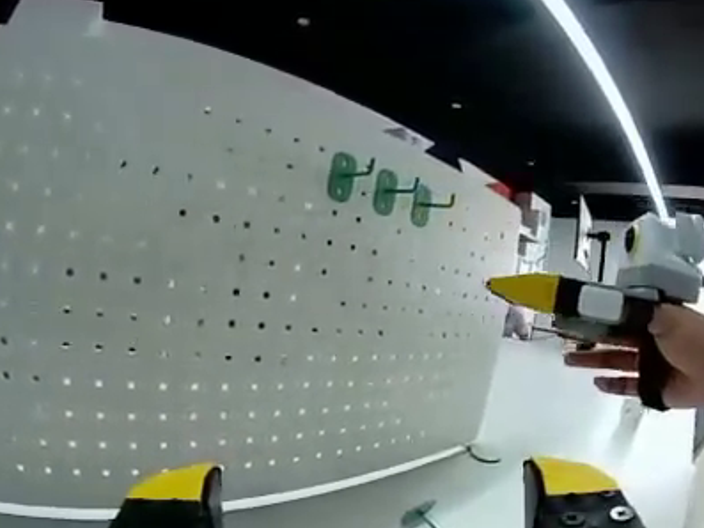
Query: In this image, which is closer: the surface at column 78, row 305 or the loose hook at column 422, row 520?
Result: the surface at column 78, row 305
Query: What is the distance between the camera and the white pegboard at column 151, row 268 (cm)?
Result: 24 cm
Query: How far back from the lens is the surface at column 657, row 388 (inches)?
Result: 9 in
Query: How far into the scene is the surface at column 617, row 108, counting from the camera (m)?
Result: 2.17 m
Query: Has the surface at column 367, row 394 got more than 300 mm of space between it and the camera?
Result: yes
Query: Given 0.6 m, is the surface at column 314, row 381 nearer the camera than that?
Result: yes
